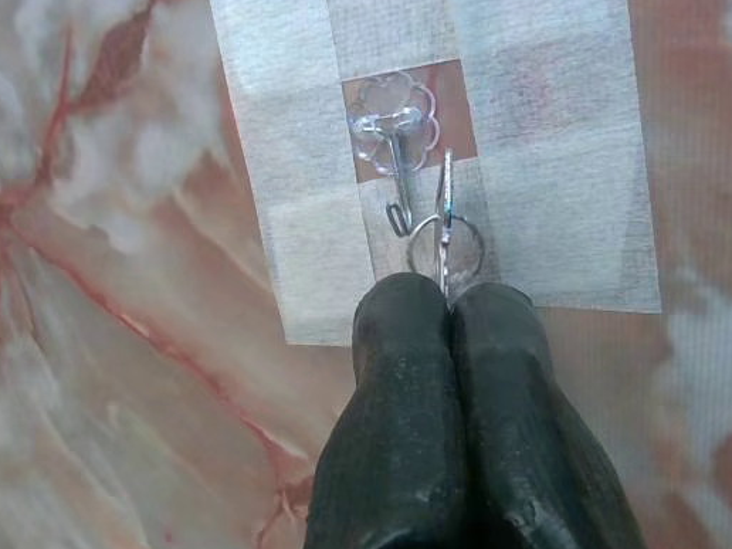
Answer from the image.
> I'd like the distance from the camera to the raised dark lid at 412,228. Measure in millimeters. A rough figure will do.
raised dark lid not visible
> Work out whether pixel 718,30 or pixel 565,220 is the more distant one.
pixel 565,220
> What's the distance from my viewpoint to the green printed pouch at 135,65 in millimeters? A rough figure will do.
not in frame
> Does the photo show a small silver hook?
yes
